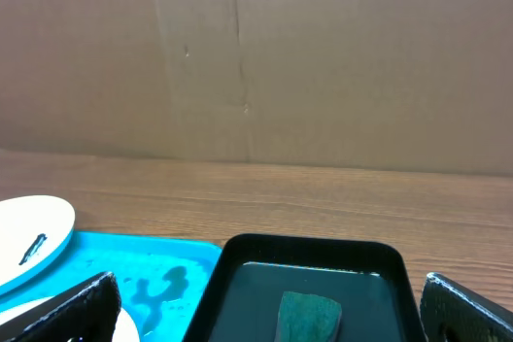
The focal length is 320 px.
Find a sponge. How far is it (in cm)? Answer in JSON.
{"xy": [307, 318], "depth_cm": 26.9}
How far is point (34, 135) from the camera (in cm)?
77.6
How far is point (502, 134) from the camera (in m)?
0.532
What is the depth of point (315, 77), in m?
0.553
